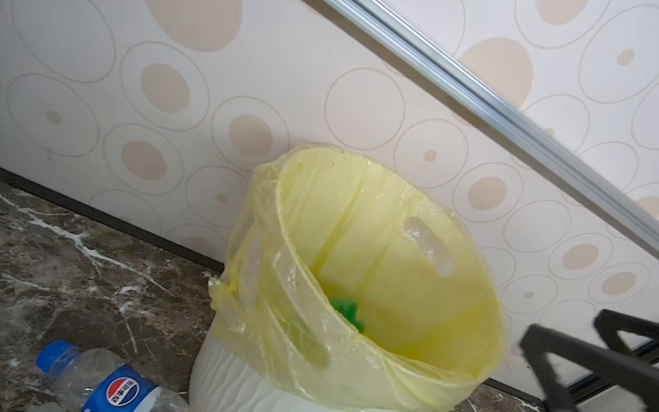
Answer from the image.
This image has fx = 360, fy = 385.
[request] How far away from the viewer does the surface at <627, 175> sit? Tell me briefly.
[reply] Somewhere near 49.3 cm.
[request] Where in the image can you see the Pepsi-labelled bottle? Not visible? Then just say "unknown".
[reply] <112, 397>
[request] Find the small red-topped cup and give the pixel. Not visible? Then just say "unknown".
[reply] unknown
